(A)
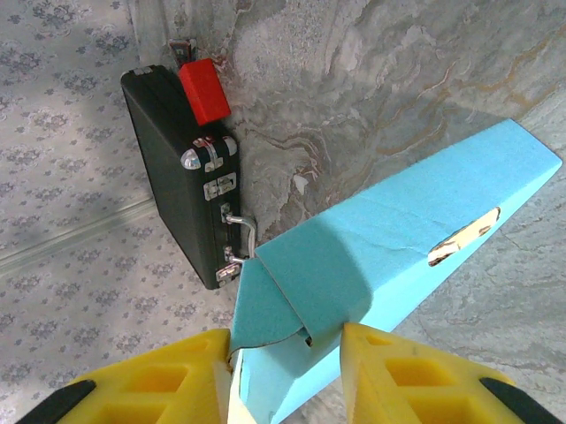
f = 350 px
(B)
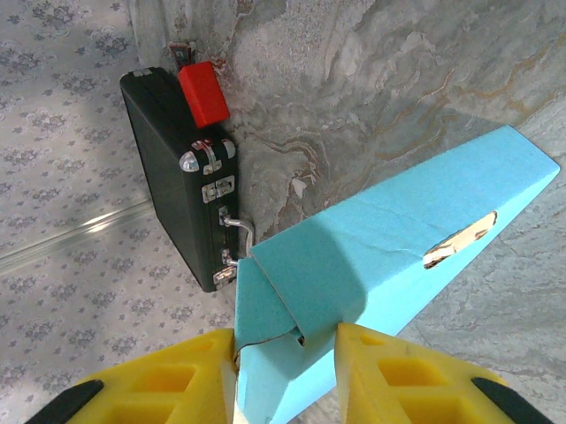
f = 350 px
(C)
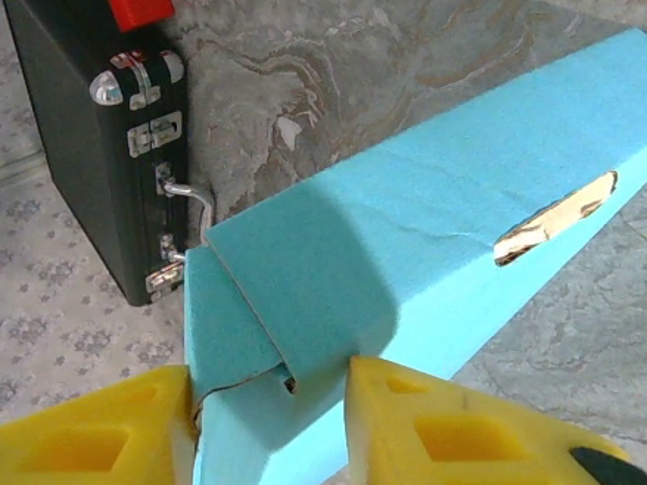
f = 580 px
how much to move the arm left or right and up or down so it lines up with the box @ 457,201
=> right by 1.4 in / up by 0.7 in
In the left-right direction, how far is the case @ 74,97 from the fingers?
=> left by 5.3 in
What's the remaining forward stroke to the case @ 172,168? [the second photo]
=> 12.0 in
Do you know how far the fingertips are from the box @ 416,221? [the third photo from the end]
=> 2.3 in
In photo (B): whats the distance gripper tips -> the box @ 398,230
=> 2.0 in
